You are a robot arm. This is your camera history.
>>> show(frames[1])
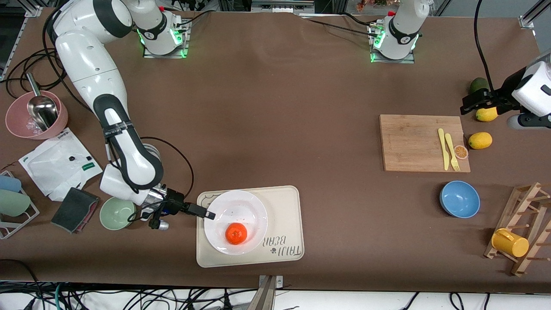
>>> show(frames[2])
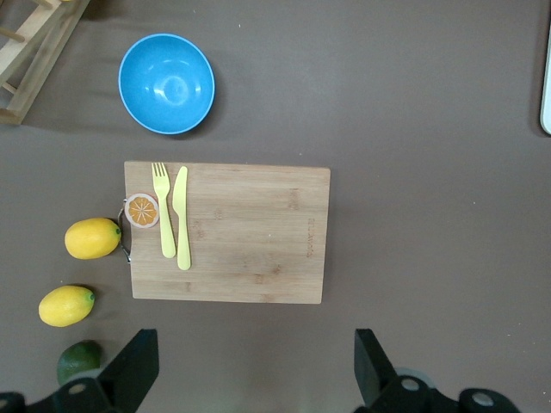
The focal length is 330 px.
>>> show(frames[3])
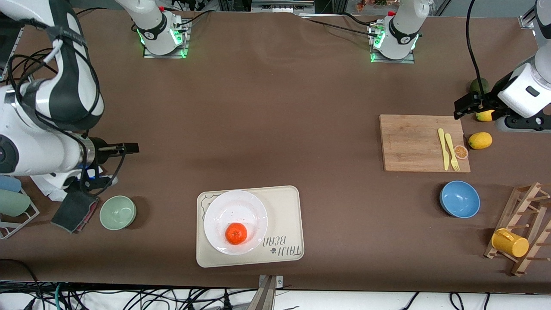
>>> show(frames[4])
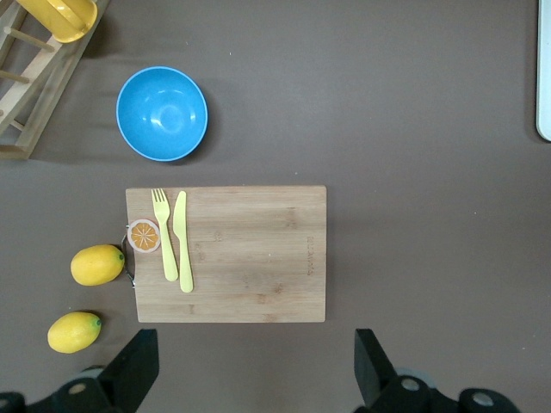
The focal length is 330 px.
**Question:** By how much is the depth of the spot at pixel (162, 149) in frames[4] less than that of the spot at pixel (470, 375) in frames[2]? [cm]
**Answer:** 10.7 cm

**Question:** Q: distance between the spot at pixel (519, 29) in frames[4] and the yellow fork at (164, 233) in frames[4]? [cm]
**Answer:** 64.0 cm

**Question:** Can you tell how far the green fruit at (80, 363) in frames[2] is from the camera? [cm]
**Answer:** 55.8 cm

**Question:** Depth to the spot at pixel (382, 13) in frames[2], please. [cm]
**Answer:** 50.0 cm

